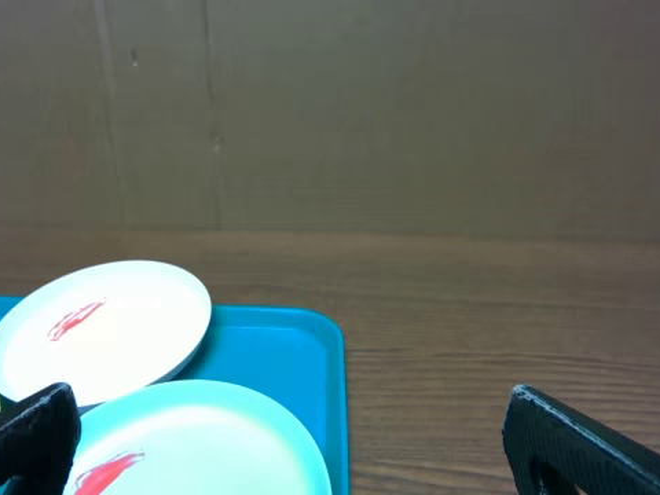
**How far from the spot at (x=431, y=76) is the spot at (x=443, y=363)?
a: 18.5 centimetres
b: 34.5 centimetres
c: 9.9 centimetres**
b

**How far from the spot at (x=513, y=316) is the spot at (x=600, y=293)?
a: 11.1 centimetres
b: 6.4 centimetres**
a

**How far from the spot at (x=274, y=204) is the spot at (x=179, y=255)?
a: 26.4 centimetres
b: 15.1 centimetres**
b

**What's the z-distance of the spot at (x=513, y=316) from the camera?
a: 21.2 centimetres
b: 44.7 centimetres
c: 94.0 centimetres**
b

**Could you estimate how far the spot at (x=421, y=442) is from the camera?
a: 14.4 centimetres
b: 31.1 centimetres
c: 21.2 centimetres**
b

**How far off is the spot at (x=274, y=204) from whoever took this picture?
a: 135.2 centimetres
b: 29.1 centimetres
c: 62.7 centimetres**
c

